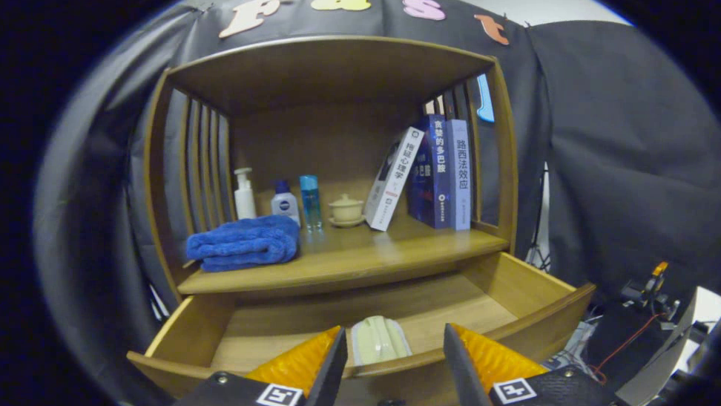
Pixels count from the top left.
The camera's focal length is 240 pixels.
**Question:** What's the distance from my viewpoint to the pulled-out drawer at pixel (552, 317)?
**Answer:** The pulled-out drawer at pixel (552, 317) sits about 16 centimeters away.

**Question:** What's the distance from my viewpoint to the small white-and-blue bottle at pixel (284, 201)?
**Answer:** The small white-and-blue bottle at pixel (284, 201) sits about 55 centimeters away.

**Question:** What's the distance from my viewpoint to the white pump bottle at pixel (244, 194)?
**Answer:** The white pump bottle at pixel (244, 194) sits about 52 centimeters away.

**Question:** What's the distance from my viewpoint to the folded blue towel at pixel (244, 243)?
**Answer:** The folded blue towel at pixel (244, 243) sits about 33 centimeters away.

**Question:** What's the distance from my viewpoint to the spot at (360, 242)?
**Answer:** The spot at (360, 242) sits about 43 centimeters away.

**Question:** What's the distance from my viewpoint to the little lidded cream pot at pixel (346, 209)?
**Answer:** The little lidded cream pot at pixel (346, 209) sits about 54 centimeters away.

